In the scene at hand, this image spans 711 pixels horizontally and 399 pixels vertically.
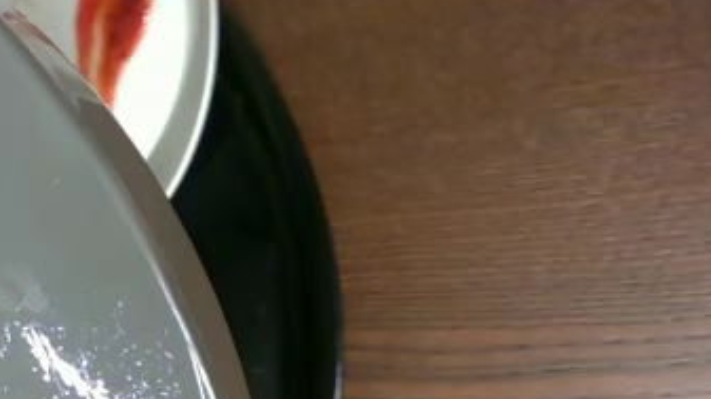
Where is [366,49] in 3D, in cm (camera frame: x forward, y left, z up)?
(24.0, -0.3, 5.0)

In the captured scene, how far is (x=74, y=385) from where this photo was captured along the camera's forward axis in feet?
0.36

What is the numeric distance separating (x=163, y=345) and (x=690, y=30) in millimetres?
194

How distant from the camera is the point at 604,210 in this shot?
9.18 inches

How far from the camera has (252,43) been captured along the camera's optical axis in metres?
0.24

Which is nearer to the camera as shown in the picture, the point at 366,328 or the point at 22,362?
the point at 22,362

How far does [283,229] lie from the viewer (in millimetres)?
243

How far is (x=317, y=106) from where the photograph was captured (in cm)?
24.3

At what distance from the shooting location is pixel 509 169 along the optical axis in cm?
23.6

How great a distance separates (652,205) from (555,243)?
0.03 m

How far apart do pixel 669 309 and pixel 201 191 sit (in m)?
0.16

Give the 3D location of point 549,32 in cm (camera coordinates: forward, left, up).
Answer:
(23.3, -6.0, 5.2)

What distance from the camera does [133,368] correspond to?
4.19 inches

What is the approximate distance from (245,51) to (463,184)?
87 millimetres

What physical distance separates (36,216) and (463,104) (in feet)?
0.53

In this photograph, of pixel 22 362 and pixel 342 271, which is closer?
pixel 22 362

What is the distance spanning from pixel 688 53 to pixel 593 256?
2.64 inches

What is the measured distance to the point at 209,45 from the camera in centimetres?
22.4

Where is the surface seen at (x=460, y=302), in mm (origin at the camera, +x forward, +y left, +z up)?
(240, -36, -36)

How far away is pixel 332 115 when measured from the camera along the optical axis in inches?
9.55

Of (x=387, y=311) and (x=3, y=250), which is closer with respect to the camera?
(x=3, y=250)
